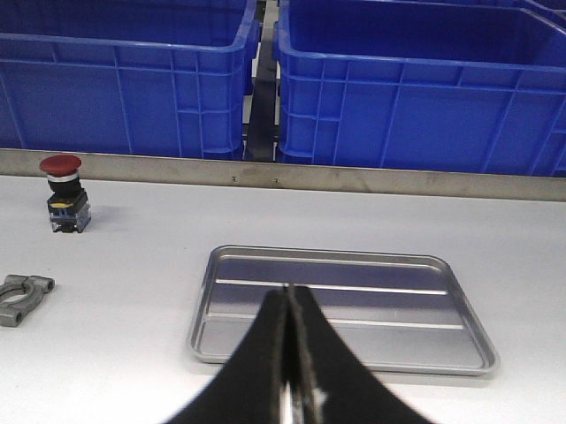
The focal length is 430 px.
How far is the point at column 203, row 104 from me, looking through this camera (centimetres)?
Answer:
53.8 cm.
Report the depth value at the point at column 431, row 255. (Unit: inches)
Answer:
17.6 in.
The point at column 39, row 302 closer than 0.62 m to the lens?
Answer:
Yes.
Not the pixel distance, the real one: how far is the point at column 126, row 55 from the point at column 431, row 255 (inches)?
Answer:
15.8 in.
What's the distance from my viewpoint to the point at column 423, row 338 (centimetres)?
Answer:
35.7 cm.
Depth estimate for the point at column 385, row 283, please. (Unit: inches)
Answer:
16.4 in.
